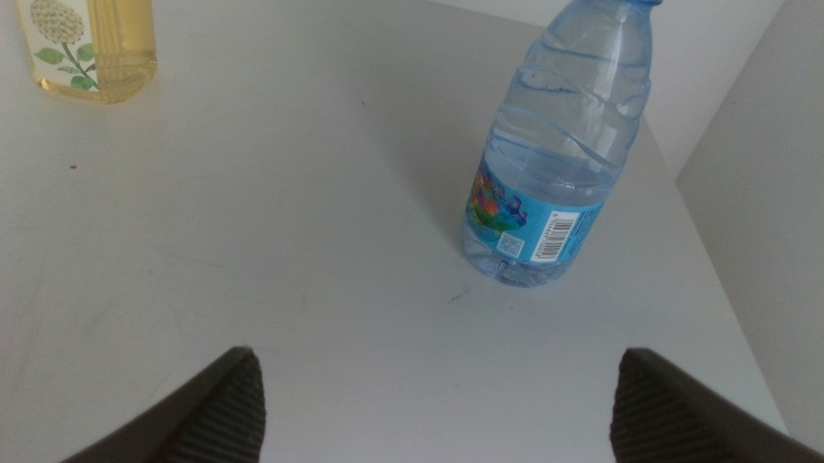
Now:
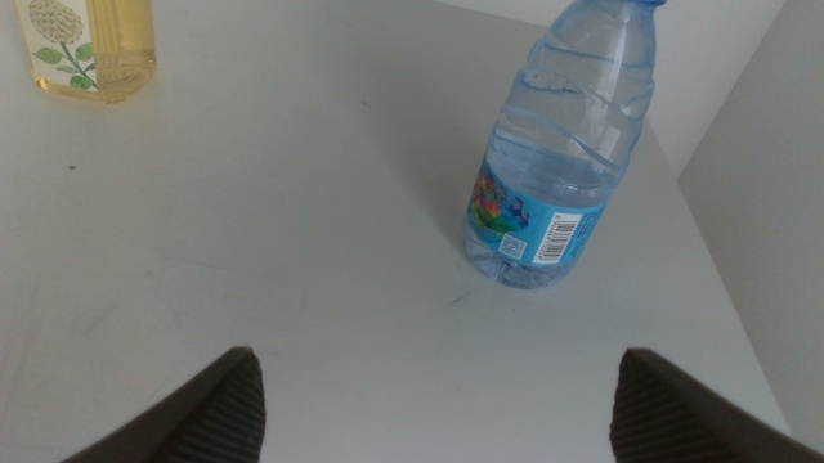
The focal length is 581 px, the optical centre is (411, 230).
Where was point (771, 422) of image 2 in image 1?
[768, 419]
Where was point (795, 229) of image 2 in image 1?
[792, 229]
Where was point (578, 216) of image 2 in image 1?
[576, 215]
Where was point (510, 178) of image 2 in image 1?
[508, 177]
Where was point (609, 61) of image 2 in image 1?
[606, 60]
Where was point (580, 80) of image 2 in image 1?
[577, 79]
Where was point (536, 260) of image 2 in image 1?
[534, 258]
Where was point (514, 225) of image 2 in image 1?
[512, 224]
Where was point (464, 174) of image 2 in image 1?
[462, 173]
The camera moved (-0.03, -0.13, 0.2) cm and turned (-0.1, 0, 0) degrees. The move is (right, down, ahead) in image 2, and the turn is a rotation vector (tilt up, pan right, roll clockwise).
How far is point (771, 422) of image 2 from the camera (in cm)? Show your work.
Match in image 1: (768, 419)
Lens distortion: small
Without the rotation = (768, 419) rotated by (0.1, 0, 0) degrees = (768, 418)
Parallax in y = 418 - 422 = -4 px, too small to triangulate
Depth by eye ~ 27.4 cm
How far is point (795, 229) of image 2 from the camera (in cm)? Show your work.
Match in image 1: (792, 229)
Lens distortion: small
Without the rotation = (792, 229) rotated by (0.1, 0, 0) degrees = (792, 228)
Parallax in x = 792 - 795 = -3 px, too small to triangulate
Depth by eye ~ 48.5 cm
